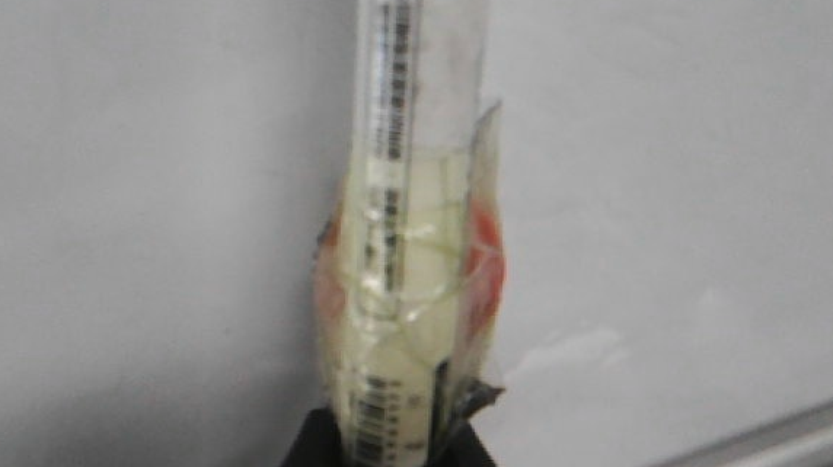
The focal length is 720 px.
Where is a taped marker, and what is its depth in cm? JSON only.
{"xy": [411, 309], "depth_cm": 8.8}
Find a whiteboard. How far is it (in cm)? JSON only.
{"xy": [114, 205], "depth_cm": 12.3}
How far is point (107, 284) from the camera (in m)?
0.13
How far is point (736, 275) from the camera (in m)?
0.16
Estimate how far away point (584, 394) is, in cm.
16.6
